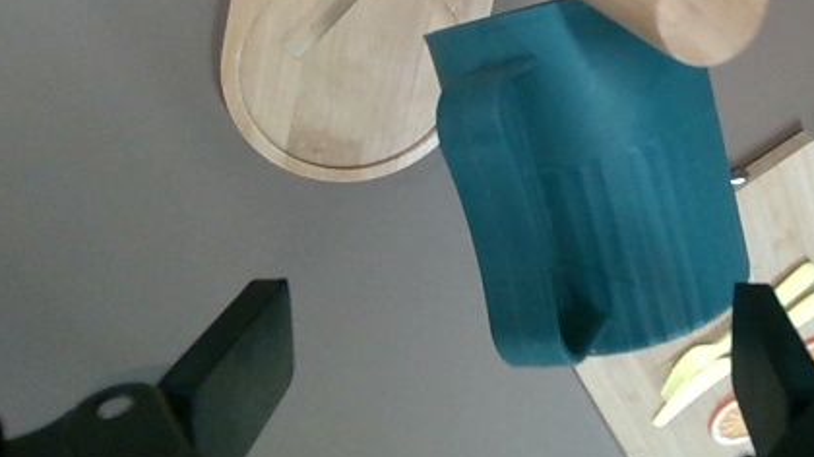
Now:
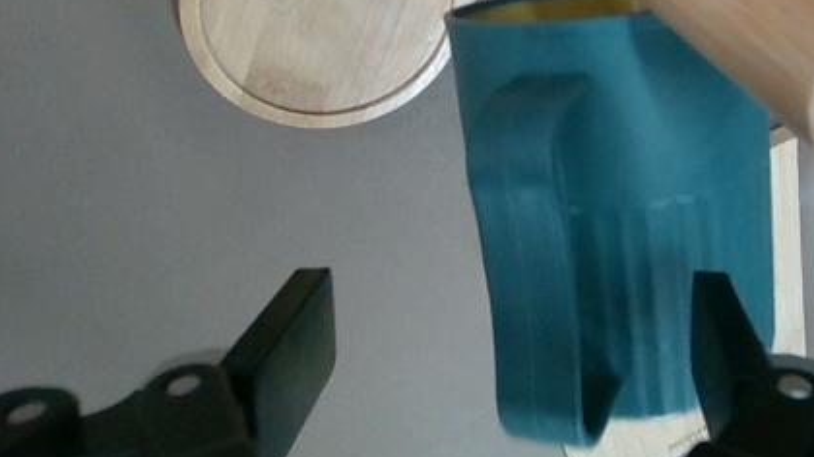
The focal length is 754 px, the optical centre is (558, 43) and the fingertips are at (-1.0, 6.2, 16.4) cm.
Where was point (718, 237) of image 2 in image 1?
[669, 182]
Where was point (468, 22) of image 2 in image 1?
[437, 32]
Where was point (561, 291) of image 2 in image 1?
[529, 228]
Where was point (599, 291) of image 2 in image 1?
[574, 239]
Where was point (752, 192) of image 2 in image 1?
[695, 143]
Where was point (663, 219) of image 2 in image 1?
[617, 168]
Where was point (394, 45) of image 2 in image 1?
[416, 96]
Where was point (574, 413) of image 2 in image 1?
[555, 335]
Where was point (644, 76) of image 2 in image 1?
[579, 50]
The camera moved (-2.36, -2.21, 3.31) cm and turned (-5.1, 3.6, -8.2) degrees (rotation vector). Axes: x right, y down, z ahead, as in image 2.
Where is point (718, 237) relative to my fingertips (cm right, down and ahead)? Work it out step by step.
In image 1: (669, 182)
Lens distortion: small
Corrected for the turn = (669, 182) rotated by (5.1, -3.6, 8.2) degrees = (604, 124)
Disparity in x = 604 - 718 = -114 px
Pixels from centre = 604 - 558 = 46 px
Depth = (focal length × move right - pixels from centre × move ahead) / disparity = (754 × (-2.36) - 46 × 3.31) / (-114) = (-1779.44 - 152.26) / (-114) = -1931.7 / (-114) = 16.9 cm
Right of the camera = (x - centre x) × depth / focal length = (718 - 558) × 16.9 / 754 = 3.6 cm
Down from the camera = (y - centre y) × depth / focal length = (237 - 43) × 16.9 / 754 = 4.3 cm
From the fingertips = (right, down, depth) - fingertips = (3.6, 4.3, 16.9) - (-1.0, 6.2, 16.4) = (4.6, -1.9, 0.5) cm
Between the fingers? maybe
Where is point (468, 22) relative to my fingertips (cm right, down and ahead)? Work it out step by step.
In image 1: (437, 32)
Lens distortion: small
Corrected for the turn = (437, 32) rotated by (5.1, -3.6, 8.2) degrees = (395, -57)
Disparity in y = -57 - 22 = -79 px
Pixels from centre = -57 - 43 = -100 px
Depth = (focal length × move down - pixels from centre × move ahead) / disparity = (754 × (-2.21) - (-100) × 3.31) / (-79) = (-1666.34 - (-331)) / (-79) = -1335.34 / (-79) = 16.9 cm
Right of the camera = (x - centre x) × depth / focal length = (468 - 558) × 16.9 / 754 = -2.0 cm
Down from the camera = (y - centre y) × depth / focal length = (22 - 43) × 16.9 / 754 = -0.5 cm
From the fingertips = (right, down, depth) - fingertips = (-2.0, -0.5, 16.9) - (-1.0, 6.2, 16.4) = (-1.0, -6.7, 0.5) cm
Between the fingers? no
